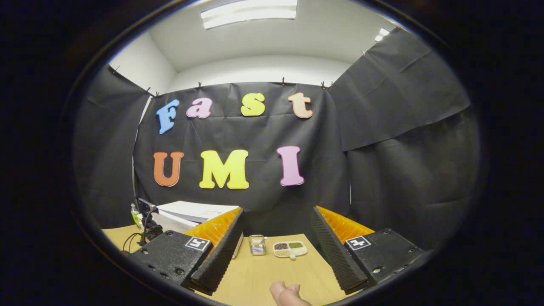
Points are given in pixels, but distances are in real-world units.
The spot at (x=196, y=68) lies at a distance from the spot at (x=189, y=169) of about 191 cm.
The spot at (x=196, y=68) appears at a camera distance of 147 cm.
Measured from the camera, the spot at (x=354, y=220) is 77 cm away.
Straight-line distance, the spot at (x=356, y=220) to the spot at (x=354, y=220): 2 cm.
With the spot at (x=284, y=82) set to zero depth, the spot at (x=284, y=63) sits at 40 cm.
The spot at (x=284, y=63) lies at a distance from the spot at (x=264, y=230) of about 218 cm.
From where the picture was taken, the spot at (x=264, y=230) is about 80 cm away.
Judging by eye, the spot at (x=189, y=169) is 83 cm from the camera.
